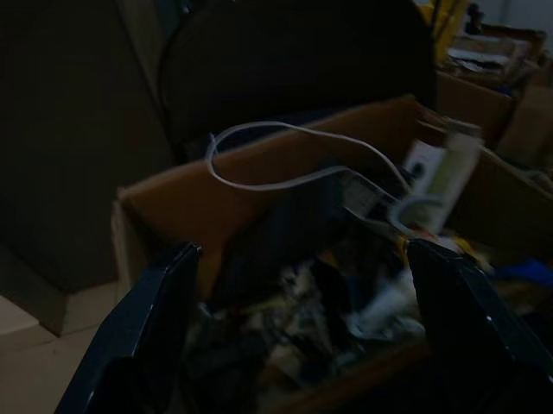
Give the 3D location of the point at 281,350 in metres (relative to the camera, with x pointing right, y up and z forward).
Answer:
(0.001, -0.183, 0.446)

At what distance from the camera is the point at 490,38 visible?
104.5 cm

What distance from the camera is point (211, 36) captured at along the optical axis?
1.581ft

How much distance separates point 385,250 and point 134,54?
1.870 feet

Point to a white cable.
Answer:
[277, 185]

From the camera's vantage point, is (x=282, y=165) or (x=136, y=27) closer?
(x=282, y=165)

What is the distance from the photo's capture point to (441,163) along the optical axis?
0.485m

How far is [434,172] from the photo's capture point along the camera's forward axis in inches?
19.42

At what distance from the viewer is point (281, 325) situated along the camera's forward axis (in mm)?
465

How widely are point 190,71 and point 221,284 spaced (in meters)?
0.303

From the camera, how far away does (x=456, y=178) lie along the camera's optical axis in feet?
1.540

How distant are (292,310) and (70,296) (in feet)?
2.950

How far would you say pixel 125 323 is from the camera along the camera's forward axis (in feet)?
0.233

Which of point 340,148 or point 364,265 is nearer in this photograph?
point 364,265

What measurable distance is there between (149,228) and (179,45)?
258 millimetres

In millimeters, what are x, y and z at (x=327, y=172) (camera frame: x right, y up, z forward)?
(60, 41, 451)

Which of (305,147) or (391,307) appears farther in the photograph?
(305,147)

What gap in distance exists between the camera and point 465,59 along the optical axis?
106.5 cm
